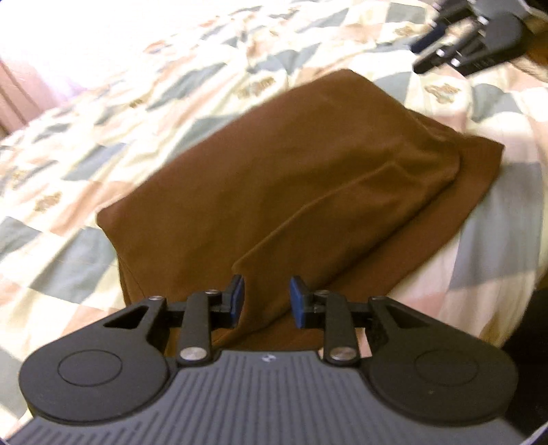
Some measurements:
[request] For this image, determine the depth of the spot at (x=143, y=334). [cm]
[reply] 6.4
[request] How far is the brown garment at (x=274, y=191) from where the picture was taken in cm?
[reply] 23.4
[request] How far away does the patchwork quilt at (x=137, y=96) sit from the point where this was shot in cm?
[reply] 58.8
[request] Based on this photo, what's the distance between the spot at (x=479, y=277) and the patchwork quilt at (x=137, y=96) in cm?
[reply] 80.4
